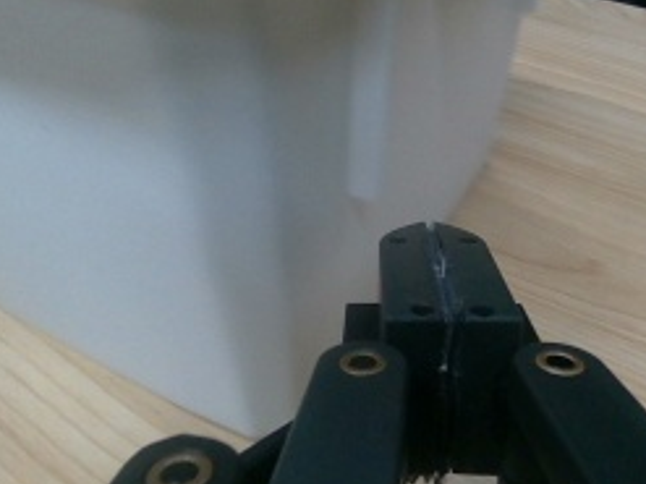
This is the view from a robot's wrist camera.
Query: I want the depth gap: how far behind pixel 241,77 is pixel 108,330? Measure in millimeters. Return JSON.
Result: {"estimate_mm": 66}
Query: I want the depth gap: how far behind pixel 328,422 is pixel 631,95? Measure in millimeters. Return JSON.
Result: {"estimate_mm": 205}
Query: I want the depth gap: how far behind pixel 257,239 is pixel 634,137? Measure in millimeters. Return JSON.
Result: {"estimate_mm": 151}
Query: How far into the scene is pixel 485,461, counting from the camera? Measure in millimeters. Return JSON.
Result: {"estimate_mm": 79}
